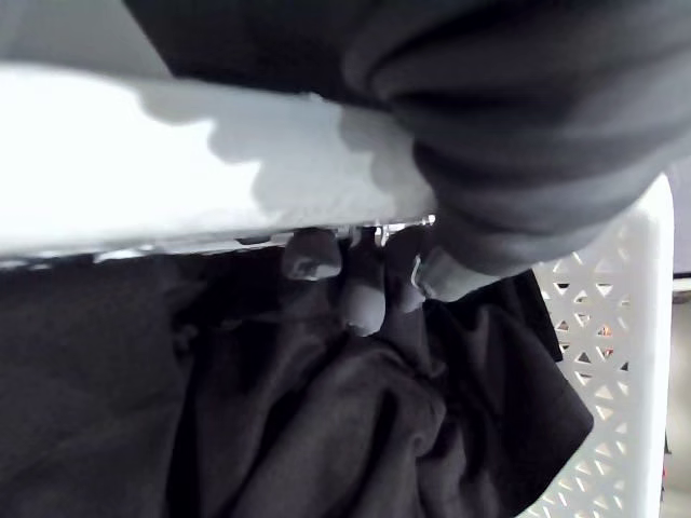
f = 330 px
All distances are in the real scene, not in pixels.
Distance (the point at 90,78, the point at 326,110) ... 0.035 meters
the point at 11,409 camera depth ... 0.062 meters
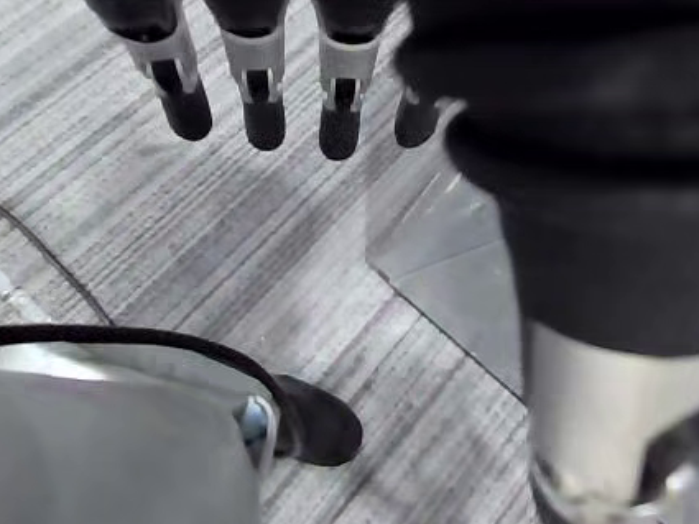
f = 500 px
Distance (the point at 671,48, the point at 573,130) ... 0.013 meters
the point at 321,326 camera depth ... 0.505 meters
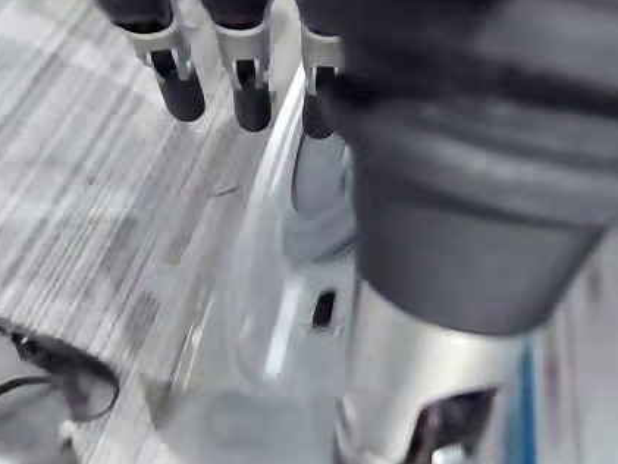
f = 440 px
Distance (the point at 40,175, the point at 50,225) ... 0.067 meters
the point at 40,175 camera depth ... 0.559 meters
